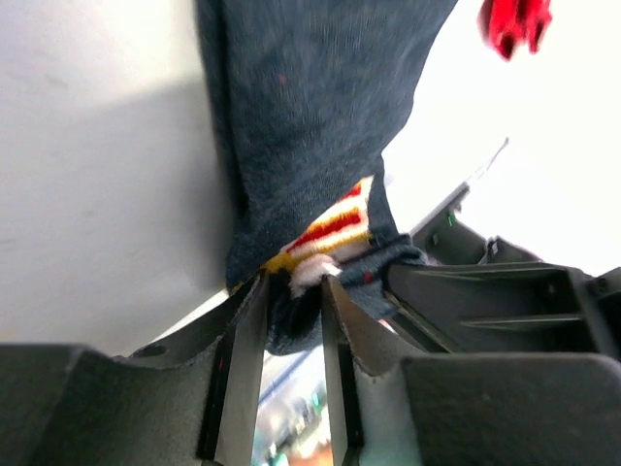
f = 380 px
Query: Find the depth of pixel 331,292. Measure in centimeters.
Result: 11.6 centimeters
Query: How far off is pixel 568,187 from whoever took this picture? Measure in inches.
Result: 25.2 inches
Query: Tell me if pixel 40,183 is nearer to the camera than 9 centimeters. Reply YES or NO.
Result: YES
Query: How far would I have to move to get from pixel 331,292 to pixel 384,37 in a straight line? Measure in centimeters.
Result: 7.3 centimeters
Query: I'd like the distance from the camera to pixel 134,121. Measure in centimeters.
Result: 7.3 centimeters
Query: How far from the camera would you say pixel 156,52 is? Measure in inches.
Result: 2.7 inches
